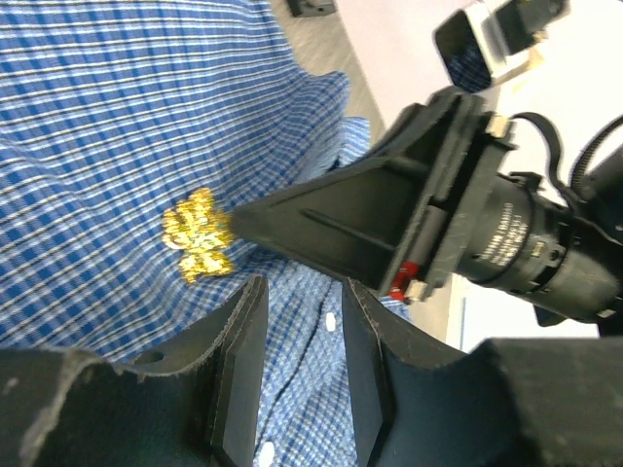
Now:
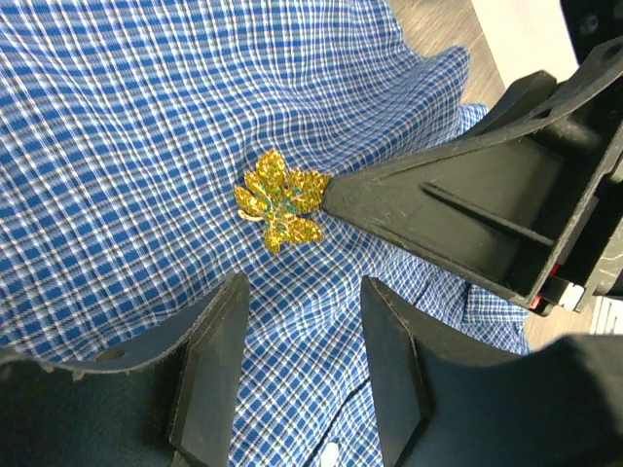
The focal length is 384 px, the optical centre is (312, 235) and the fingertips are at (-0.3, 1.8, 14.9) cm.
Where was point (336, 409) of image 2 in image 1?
[268, 409]
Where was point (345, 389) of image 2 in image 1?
[274, 389]
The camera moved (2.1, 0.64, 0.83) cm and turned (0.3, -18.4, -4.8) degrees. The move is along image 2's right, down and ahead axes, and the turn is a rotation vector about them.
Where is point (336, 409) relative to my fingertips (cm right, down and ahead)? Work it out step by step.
In image 1: (268, 409)
Lens distortion: small
Corrected for the turn = (268, 409) rotated by (-0.3, 18.4, 4.8) degrees = (378, 414)
Parallax in x = 378 − 336 = 42 px
Pixels from centre = 378 − 312 = 66 px
Depth = (focal length × move right − pixels from centre × move ahead) / parallax = (384 × 2.1 − 66 × 0.83) / 42 = (806.4 − 54.78) / 42 = 751.62 / 42 = 17.9 cm
Right of the camera = (x − centre x) × depth / focal length = (336 − 312) × 17.9 / 384 = 1.1 cm
Down from the camera = (y − centre y) × depth / focal length = (409 − 235) × 17.9 / 384 = 8.1 cm
From the fingertips = (right, down, depth) − fingertips = (1.1, 8.1, 17.9) − (-0.3, 1.8, 14.9) = (1.4, 6.3, 3.0) cm
Between the fingers? no
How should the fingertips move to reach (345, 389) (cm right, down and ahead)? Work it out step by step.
In image 1: (274, 389)
Lens distortion: small
Corrected for the turn = (274, 389) rotated by (-0.3, 18.4, 4.8) degrees = (385, 395)
Parallax in x = 385 − 345 = 40 px
Pixels from centre = 385 − 312 = 73 px
Depth = (focal length × move right − pixels from centre × move ahead) / parallax = (384 × 2.1 − 73 × 0.83) / 40 = (806.4 − 60.59) / 40 = 745.81 / 40 = 18.6 cm
Right of the camera = (x − centre x) × depth / focal length = (345 − 312) × 18.6 / 384 = 1.6 cm
Down from the camera = (y − centre y) × depth / focal length = (389 − 235) × 18.6 / 384 = 7.5 cm
From the fingertips = (right, down, depth) − fingertips = (1.6, 7.5, 18.6) − (-0.3, 1.8, 14.9) = (1.9, 5.7, 3.7) cm
Between the fingers? no
